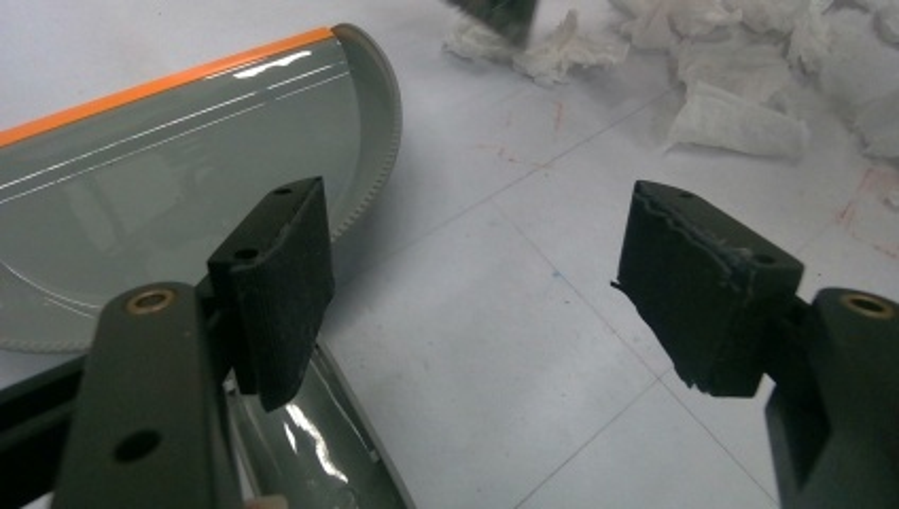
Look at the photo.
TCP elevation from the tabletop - 63 millimetres.
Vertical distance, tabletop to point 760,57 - 0 millimetres.
